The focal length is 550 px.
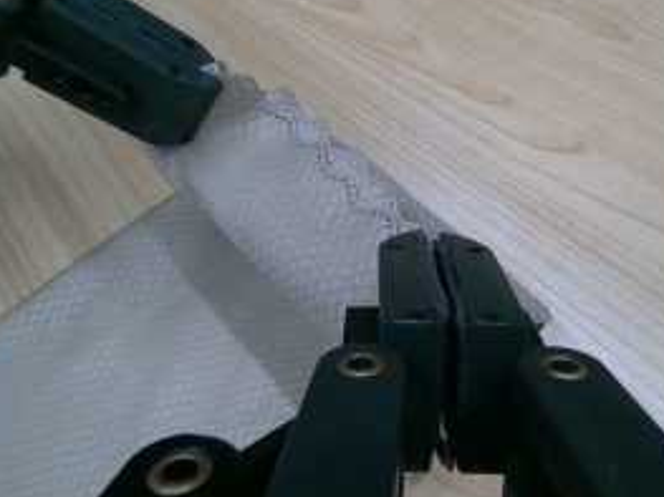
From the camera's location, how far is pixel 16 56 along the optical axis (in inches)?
4.96

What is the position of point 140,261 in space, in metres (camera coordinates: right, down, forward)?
(-0.063, 0.004, 0.189)

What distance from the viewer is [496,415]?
0.246 ft

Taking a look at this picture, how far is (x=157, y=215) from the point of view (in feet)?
0.643

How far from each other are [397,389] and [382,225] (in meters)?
0.051

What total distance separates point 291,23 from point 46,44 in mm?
136

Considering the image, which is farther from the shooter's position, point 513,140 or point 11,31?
point 513,140

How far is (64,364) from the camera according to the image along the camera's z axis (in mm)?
176

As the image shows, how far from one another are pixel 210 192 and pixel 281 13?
149 millimetres

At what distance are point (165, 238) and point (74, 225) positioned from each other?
0.127 ft

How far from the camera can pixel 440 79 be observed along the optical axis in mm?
213

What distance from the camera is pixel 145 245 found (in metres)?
0.191

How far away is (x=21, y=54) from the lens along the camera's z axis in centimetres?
12.5

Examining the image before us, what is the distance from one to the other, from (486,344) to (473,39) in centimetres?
18.3

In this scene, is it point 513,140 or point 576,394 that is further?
point 513,140

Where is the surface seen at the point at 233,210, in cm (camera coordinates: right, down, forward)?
(-2.1, -0.8, 12.4)

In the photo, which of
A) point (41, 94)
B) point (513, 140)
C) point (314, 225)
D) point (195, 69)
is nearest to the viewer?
point (314, 225)

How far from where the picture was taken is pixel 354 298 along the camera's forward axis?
4.08 inches

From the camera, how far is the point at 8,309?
19.2 centimetres

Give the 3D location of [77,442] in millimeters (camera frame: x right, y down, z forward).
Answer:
(-72, 56, 163)

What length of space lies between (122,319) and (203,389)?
0.126 ft

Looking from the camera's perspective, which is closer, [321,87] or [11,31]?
[11,31]

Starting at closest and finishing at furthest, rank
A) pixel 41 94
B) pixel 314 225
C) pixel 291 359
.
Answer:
pixel 314 225 → pixel 291 359 → pixel 41 94
